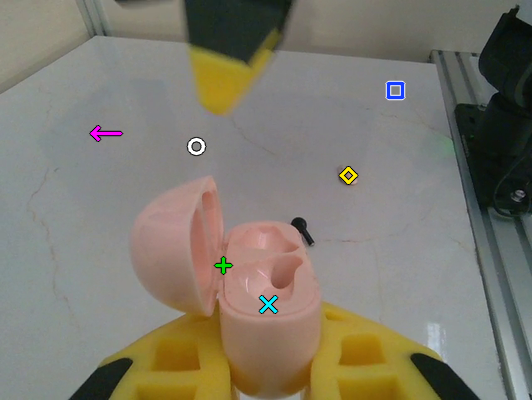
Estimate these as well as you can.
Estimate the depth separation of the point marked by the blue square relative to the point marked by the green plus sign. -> 43.7 centimetres
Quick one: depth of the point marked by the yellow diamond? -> 37.4 centimetres
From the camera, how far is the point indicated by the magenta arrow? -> 45.4 centimetres
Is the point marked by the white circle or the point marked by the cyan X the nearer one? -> the point marked by the cyan X
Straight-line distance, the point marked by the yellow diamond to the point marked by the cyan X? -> 33.0 centimetres
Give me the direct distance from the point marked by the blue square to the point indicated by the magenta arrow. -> 46.0 centimetres
